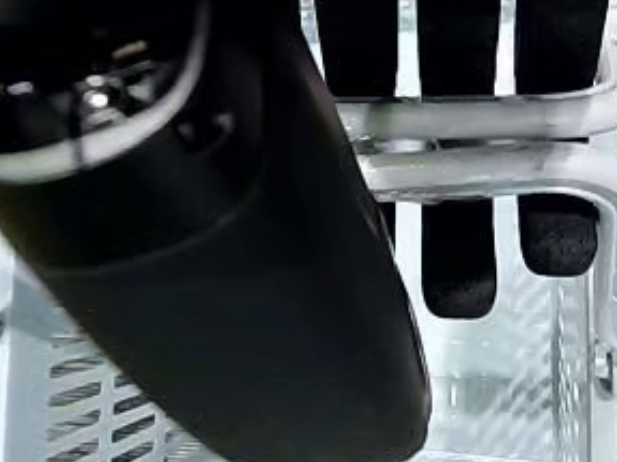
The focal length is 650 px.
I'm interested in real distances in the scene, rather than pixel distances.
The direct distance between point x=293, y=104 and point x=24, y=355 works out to 28.4 cm.
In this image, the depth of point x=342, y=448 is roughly 9.3 cm.
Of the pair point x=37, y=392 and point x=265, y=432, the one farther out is point x=37, y=392.
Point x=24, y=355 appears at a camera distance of 31.1 cm.
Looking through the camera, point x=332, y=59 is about 11.5 cm away.
